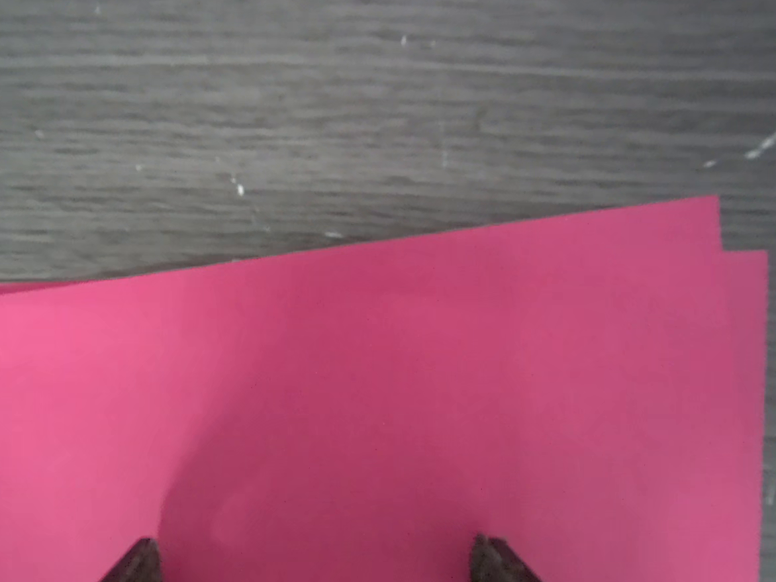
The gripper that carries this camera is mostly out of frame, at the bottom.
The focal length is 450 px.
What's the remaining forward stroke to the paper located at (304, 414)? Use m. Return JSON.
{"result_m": 0.011}
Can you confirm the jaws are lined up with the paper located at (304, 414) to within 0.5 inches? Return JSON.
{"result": false}
